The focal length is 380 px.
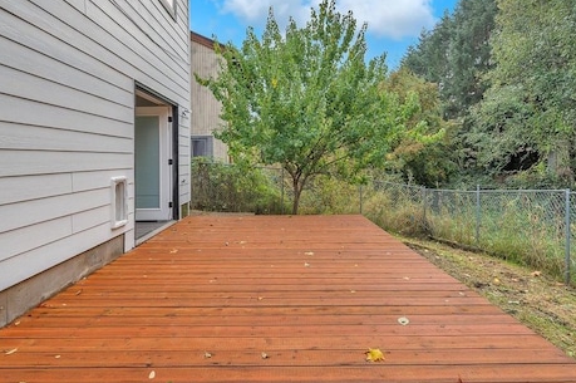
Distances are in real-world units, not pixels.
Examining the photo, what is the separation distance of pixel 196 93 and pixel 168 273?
30.6 feet

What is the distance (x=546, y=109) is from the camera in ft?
36.1

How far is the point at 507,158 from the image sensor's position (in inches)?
567

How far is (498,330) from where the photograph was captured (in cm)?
226

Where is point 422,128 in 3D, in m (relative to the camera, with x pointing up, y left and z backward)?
(1.27, -2.68, -7.66)

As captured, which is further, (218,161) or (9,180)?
(218,161)

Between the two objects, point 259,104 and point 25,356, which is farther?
point 259,104

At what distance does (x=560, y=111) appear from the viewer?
10.5 m

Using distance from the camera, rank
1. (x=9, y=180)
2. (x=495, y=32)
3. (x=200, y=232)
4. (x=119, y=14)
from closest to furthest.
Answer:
(x=9, y=180) → (x=119, y=14) → (x=200, y=232) → (x=495, y=32)

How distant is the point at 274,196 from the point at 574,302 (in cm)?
545

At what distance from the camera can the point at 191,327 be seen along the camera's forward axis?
7.43 ft

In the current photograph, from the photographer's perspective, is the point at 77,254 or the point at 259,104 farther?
the point at 259,104

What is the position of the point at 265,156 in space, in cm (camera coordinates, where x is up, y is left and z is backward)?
(63, 40, -672)

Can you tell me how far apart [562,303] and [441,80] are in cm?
2144

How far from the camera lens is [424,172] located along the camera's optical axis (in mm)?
15571

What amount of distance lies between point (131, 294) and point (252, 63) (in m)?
5.01

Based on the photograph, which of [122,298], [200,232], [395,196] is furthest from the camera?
[395,196]

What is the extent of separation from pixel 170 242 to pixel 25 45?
2681 mm

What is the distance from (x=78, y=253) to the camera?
120 inches

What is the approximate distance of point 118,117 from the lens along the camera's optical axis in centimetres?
384

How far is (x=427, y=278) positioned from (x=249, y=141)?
416 cm

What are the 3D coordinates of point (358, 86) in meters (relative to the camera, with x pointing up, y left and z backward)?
(1.90, -1.26, -6.82)

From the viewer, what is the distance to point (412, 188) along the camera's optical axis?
790cm
